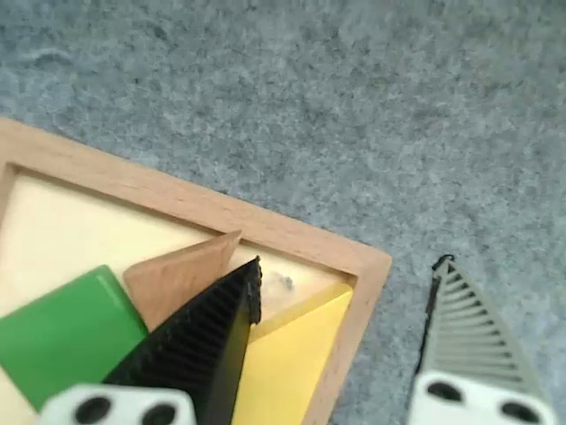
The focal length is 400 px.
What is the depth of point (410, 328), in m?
0.144
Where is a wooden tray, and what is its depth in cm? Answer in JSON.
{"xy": [265, 232], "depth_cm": 11.7}
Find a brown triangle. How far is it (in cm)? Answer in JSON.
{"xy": [172, 275], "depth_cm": 11.1}
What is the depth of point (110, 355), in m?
0.110
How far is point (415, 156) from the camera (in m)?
0.134
